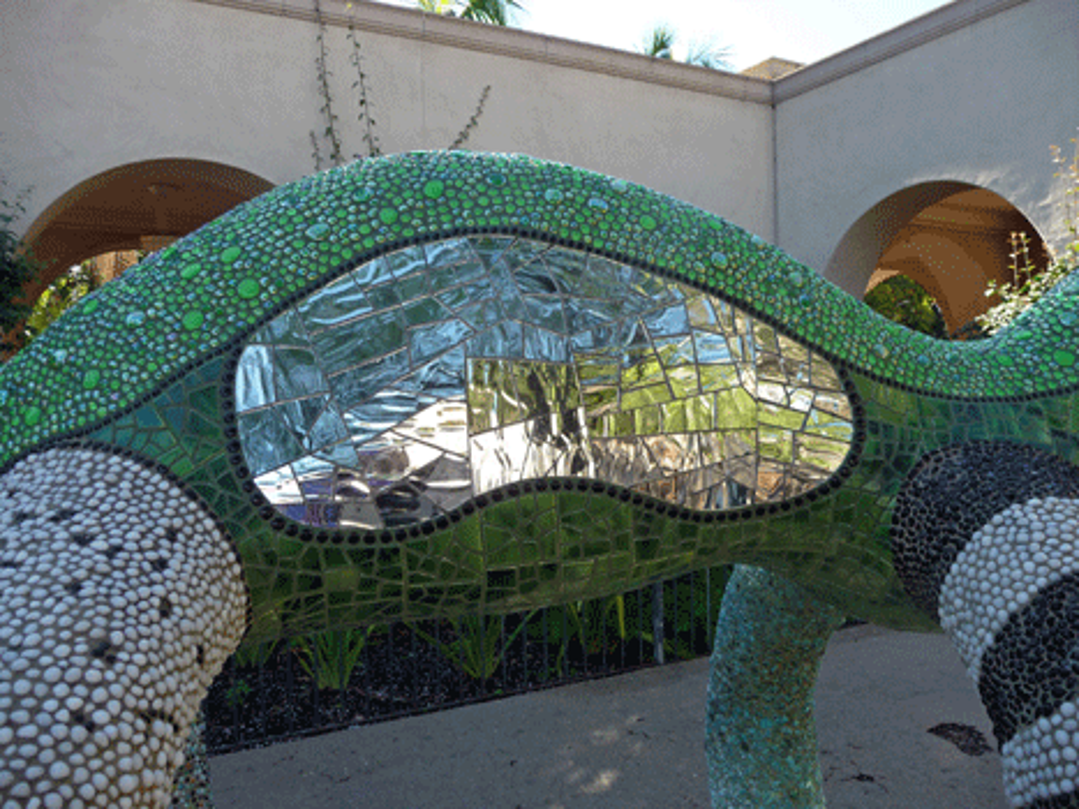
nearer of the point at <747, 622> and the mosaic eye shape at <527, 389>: The mosaic eye shape at <527, 389>
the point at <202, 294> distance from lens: 2.10 m
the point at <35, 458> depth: 2.05 m
